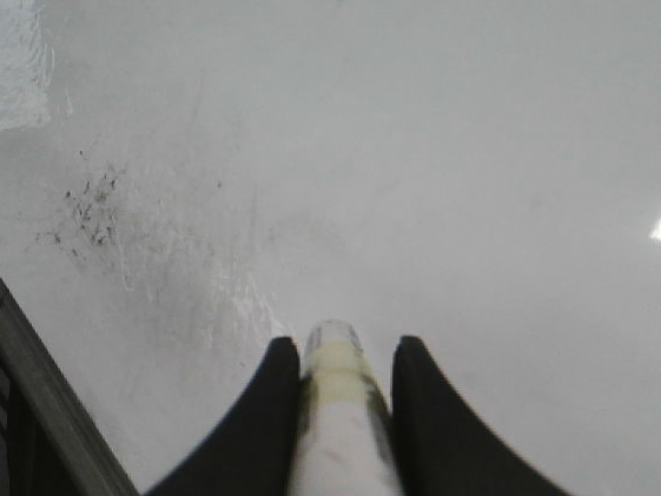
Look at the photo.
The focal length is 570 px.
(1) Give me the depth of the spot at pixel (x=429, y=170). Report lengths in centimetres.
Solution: 25.8 centimetres
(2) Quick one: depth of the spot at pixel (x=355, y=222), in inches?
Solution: 10.4 inches
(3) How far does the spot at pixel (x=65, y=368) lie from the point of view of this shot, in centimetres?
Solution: 29.3 centimetres
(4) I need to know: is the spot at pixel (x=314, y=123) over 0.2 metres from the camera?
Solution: Yep
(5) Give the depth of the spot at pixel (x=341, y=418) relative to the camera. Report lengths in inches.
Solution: 3.5 inches
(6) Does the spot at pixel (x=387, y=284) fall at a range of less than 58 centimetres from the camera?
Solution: Yep
